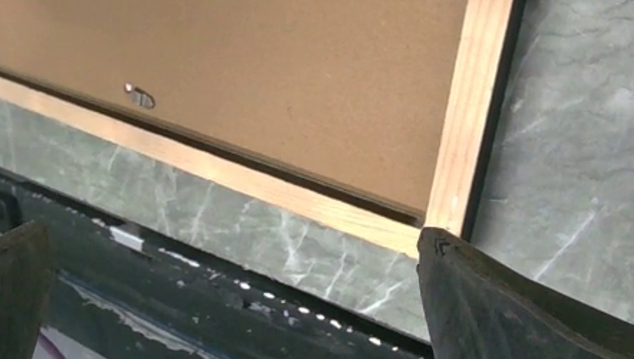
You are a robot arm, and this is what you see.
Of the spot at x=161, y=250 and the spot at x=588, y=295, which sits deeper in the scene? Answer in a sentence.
Between the spot at x=161, y=250 and the spot at x=588, y=295, the one lying at greater depth is the spot at x=161, y=250.
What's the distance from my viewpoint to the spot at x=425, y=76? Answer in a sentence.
The depth of the spot at x=425, y=76 is 9.6 inches.
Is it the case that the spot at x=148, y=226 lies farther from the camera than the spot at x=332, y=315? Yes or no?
Yes.
